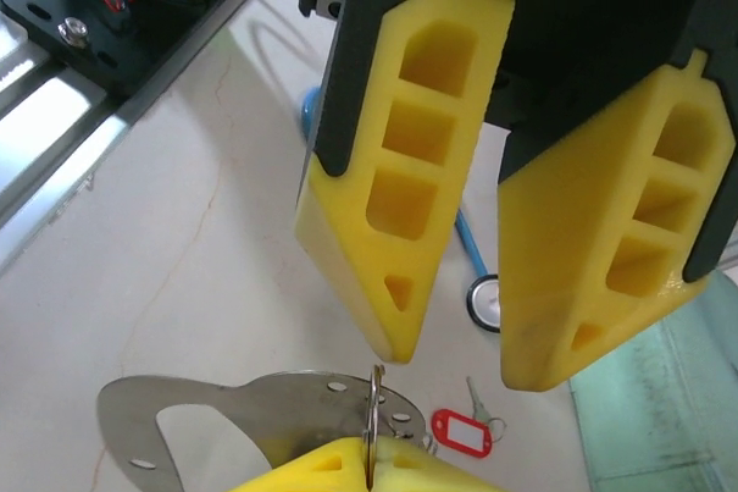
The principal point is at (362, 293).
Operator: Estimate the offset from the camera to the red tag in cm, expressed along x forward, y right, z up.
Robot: 29.9, 6.0, -8.7
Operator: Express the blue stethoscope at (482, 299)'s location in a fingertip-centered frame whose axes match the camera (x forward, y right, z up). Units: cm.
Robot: 26.5, 8.9, 2.9
